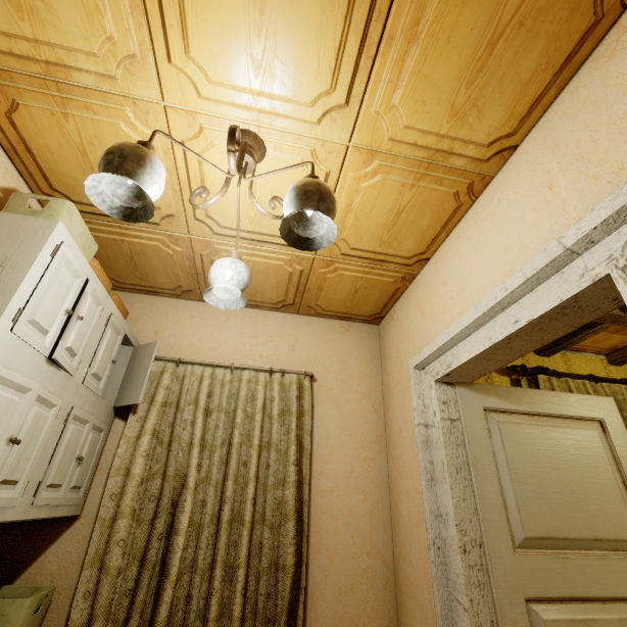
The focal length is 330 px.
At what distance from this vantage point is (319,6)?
3.62ft

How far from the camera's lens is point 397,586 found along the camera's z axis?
2094 mm

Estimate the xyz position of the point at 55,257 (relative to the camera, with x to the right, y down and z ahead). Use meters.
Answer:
(-1.10, -0.24, 1.41)

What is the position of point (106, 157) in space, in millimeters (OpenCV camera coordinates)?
(-644, -487, 1022)

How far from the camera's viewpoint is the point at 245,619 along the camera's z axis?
185 centimetres

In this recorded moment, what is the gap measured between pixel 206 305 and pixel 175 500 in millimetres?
1458

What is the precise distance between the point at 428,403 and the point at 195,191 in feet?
5.72

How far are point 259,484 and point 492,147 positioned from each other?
2343mm

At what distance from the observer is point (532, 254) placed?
1335 millimetres

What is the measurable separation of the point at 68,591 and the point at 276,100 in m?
2.74

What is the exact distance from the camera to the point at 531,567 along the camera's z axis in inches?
60.6

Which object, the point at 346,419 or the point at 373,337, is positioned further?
the point at 373,337

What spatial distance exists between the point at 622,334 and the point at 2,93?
4665 mm

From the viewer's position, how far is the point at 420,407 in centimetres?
201

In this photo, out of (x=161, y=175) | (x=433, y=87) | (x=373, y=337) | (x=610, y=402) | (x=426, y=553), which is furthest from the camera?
(x=373, y=337)

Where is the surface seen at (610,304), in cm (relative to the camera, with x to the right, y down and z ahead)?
(108, -3, 117)

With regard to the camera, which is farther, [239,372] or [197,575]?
[239,372]

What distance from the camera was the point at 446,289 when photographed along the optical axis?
6.42ft

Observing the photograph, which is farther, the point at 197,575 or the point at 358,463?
the point at 358,463

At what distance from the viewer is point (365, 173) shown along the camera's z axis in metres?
1.66

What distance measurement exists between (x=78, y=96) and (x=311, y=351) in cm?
213

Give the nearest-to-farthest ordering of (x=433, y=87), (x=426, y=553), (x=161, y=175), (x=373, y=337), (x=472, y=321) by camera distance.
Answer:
(x=161, y=175), (x=433, y=87), (x=472, y=321), (x=426, y=553), (x=373, y=337)

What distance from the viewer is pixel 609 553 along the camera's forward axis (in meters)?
1.65
